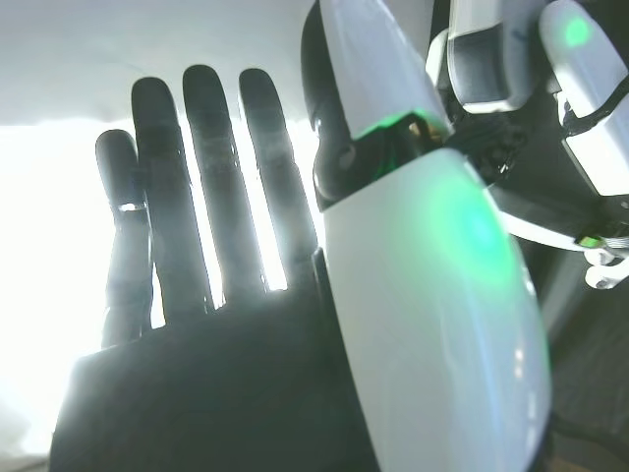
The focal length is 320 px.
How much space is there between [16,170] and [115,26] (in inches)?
5.89

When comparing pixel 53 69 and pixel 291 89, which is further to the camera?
pixel 291 89

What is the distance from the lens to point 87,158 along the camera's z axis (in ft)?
0.911

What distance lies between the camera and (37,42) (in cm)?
23.0

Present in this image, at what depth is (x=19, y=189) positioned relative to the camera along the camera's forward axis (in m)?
0.258

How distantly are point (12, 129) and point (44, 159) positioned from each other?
0.031m

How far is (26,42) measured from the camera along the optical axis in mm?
227

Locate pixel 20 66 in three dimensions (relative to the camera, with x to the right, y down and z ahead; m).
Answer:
(-0.235, -0.148, 0.230)

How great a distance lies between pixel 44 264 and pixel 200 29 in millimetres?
269

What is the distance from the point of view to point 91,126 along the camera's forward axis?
0.271m

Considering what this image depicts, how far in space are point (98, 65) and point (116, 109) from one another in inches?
1.45

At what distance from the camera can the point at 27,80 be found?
23.5 centimetres

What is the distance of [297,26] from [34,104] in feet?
0.875

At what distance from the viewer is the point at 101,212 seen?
0.300 metres

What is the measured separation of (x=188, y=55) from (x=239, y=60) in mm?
52

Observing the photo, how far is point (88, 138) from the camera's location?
0.273m

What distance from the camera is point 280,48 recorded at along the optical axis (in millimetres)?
340

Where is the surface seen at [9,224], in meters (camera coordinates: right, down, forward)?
(-0.273, -0.025, 0.263)

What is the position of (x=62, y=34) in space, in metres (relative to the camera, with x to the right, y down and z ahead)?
(-0.206, -0.177, 0.237)
